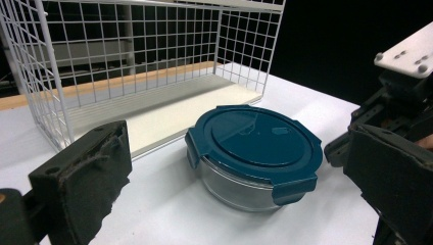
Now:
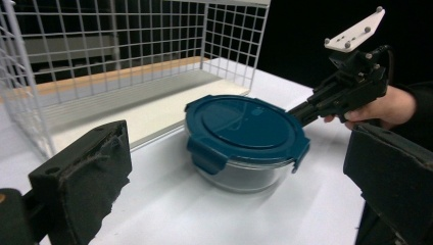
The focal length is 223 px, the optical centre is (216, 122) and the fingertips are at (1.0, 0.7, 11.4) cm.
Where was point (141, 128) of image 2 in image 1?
[155, 131]
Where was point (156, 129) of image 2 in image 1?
[169, 133]
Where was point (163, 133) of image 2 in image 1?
[175, 137]
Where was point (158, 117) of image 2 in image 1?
[171, 122]
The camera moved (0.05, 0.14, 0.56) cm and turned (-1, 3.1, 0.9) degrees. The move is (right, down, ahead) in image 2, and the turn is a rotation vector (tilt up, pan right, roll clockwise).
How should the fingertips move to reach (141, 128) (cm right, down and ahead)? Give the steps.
Match in image 1: (155, 131)
Lens distortion: small
Corrected for the turn = (155, 131) rotated by (1, -3.1, -0.9) degrees = (142, 128)
Parallax in x = 142 − 141 = 1 px, too small to triangulate
Depth by eye ≈ 32.7 cm
Right of the camera = (x − centre x) × depth ÷ focal length = (141 − 216) × 32.7 ÷ 223 = -11.0 cm
Down from the camera = (y − centre y) × depth ÷ focal length = (128 − 122) × 32.7 ÷ 223 = 0.9 cm
From the fingertips = (right, down, depth) − fingertips = (-11.0, 0.9, 32.7) − (1.0, 0.7, 11.4) = (-12.0, 0.2, 21.3) cm
Would closing now pinch that exact spot? no
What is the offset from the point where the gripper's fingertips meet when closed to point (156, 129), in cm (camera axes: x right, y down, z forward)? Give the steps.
Match in image 1: (169, 133)
Lens distortion: small
Corrected for the turn = (169, 133) rotated by (1, -3.1, -0.9) degrees = (156, 130)
Parallax in y = 130 − 129 = 1 px, too small to triangulate
Depth by eye ≈ 32.9 cm
Right of the camera = (x − centre x) × depth ÷ focal length = (156 − 216) × 32.9 ÷ 223 = -8.9 cm
Down from the camera = (y − centre y) × depth ÷ focal length = (129 − 122) × 32.9 ÷ 223 = 1.0 cm
From the fingertips = (right, down, depth) − fingertips = (-8.9, 1.0, 32.9) − (1.0, 0.7, 11.4) = (-9.9, 0.3, 21.5) cm
Would closing now pinch that exact spot? no
